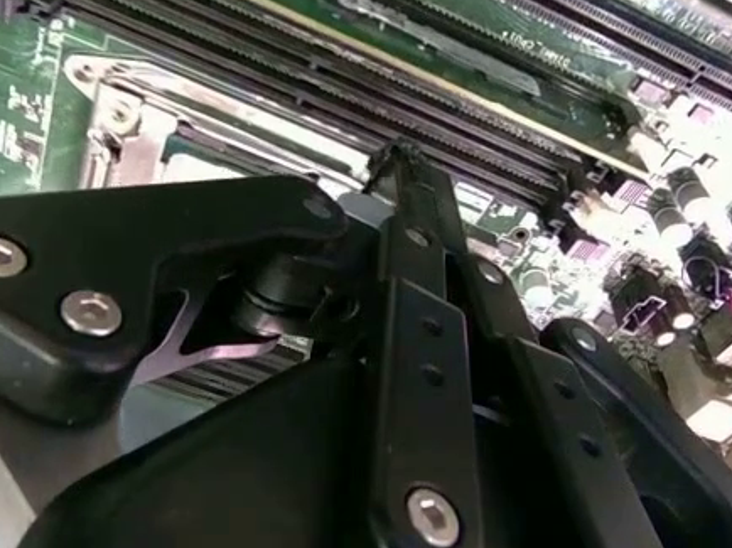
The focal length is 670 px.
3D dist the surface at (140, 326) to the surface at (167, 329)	2.2 cm
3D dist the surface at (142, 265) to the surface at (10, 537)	3.3 cm
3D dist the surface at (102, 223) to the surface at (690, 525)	9.2 cm
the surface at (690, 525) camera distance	9.8 cm
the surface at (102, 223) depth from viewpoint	8.7 cm
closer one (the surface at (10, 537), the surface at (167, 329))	The surface at (10, 537)
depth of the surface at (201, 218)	9.8 cm
